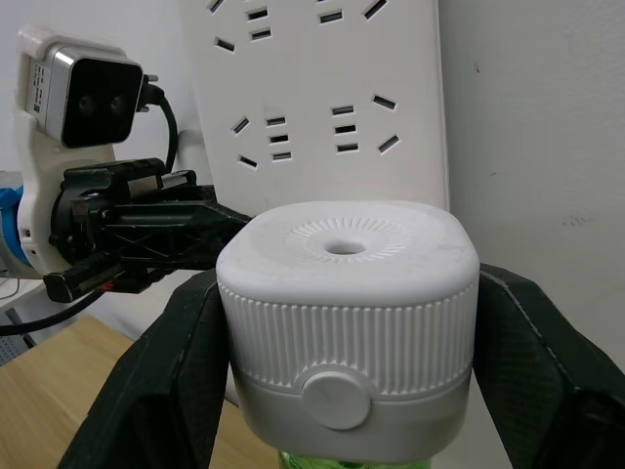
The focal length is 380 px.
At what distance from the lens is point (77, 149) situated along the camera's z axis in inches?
6.37

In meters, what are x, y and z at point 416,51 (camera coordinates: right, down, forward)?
(0.030, -0.052, 0.109)

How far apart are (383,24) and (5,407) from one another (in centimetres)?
57.9

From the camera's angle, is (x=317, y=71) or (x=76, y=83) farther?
(x=76, y=83)

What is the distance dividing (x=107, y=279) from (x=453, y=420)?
0.13 meters

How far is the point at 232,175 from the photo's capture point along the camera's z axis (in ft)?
0.48

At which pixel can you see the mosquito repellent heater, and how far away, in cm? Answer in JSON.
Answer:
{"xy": [347, 323], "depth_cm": 6.8}

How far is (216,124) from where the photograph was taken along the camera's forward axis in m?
0.14

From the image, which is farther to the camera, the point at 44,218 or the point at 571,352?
the point at 44,218

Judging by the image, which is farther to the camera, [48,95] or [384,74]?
[48,95]

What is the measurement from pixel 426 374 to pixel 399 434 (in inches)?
0.55

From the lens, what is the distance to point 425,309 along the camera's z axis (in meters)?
0.07

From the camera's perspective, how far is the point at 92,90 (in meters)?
0.15

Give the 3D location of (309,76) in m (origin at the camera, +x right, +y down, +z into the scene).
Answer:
(-0.001, -0.048, 0.118)

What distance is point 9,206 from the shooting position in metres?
0.17

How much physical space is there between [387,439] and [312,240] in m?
0.04

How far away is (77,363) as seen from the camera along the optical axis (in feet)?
1.63

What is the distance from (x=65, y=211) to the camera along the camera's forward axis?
0.15 metres
